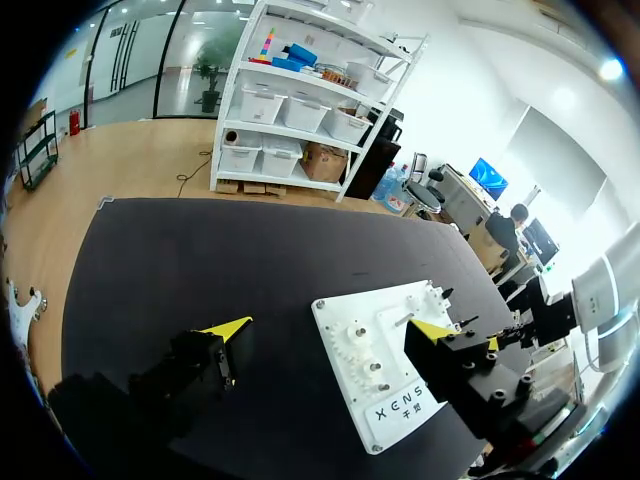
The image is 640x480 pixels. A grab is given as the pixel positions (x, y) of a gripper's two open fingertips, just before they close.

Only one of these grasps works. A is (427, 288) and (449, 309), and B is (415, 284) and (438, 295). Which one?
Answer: A

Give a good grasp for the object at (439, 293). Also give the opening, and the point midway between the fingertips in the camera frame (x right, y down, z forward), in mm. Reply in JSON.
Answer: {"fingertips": [[428, 285], [447, 313]], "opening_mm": 78, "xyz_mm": [238, 121, 408]}

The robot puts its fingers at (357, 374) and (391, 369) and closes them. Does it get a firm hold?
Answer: No

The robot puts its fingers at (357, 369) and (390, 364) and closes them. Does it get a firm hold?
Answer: Yes

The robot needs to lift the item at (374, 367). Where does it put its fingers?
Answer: [[357, 371], [390, 360]]

